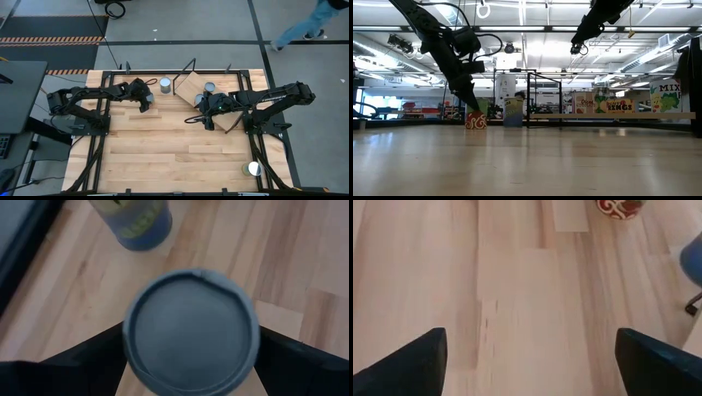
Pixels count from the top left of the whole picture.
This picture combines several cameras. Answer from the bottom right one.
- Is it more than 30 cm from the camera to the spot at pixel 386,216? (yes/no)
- Yes
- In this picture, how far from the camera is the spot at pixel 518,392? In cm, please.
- 30.4 cm
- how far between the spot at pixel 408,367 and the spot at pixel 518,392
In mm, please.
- 242 mm
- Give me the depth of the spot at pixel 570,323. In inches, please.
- 13.4 in
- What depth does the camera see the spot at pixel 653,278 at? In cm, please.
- 38.1 cm
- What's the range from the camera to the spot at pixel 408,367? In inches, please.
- 2.9 in
